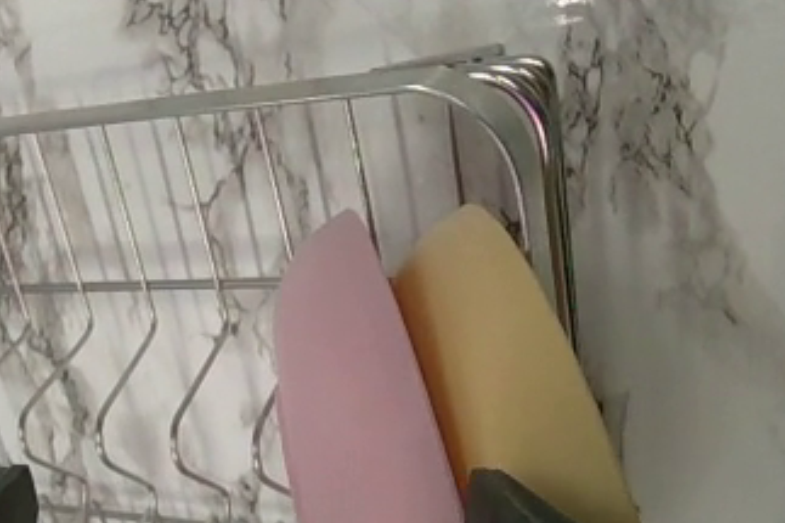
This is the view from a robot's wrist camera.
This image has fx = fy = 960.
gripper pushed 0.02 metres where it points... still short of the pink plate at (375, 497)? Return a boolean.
false
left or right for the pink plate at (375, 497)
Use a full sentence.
To reach the pink plate at (375, 497), the hand has to go right.
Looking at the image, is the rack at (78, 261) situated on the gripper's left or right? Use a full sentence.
From the hand's current position, the rack at (78, 261) is to the left.
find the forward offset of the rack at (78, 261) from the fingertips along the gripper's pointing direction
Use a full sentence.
The along-axis distance from the fingertips to the rack at (78, 261) works out to 195 millimetres.
